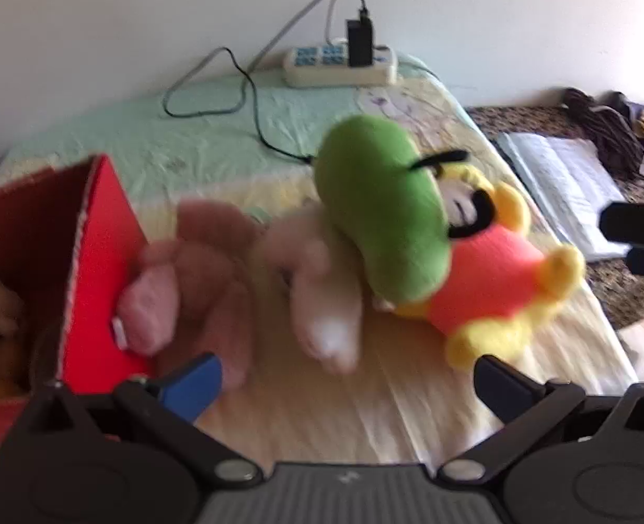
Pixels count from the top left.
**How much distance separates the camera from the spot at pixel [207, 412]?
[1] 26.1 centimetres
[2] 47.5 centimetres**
1

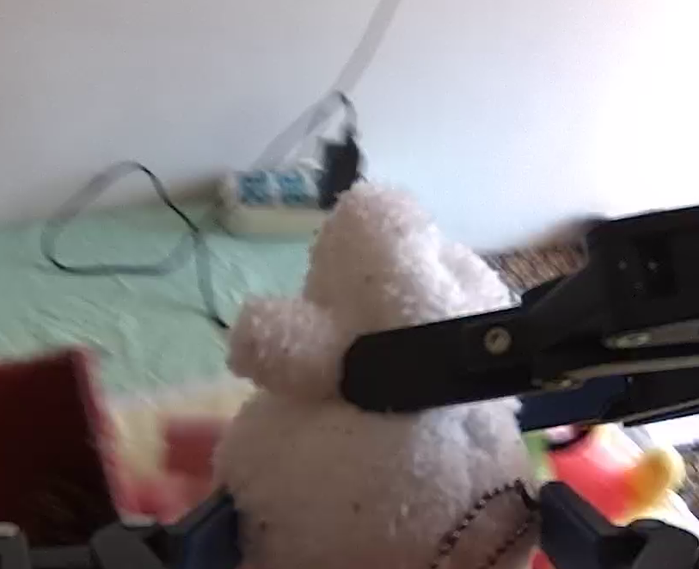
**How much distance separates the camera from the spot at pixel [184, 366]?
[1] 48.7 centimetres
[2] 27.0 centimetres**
1

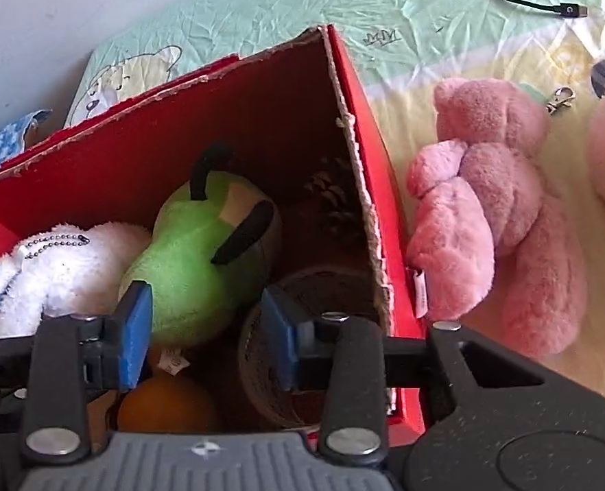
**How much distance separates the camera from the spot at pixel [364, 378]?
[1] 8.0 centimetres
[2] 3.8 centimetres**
1

